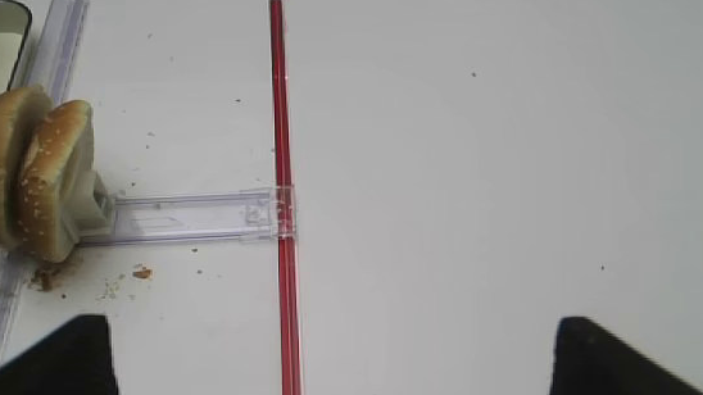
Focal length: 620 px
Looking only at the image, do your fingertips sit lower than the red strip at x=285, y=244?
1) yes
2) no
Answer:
1) yes
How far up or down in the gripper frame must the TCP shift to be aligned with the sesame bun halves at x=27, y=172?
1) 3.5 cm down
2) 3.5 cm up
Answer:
1) 3.5 cm down
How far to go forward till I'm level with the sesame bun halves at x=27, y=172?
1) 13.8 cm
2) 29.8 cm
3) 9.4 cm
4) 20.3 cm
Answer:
4) 20.3 cm
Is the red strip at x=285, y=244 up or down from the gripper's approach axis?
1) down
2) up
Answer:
1) down
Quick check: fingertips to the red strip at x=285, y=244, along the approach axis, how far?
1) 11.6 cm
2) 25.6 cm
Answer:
2) 25.6 cm
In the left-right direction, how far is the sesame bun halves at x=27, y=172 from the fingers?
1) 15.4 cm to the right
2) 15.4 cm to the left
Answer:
2) 15.4 cm to the left
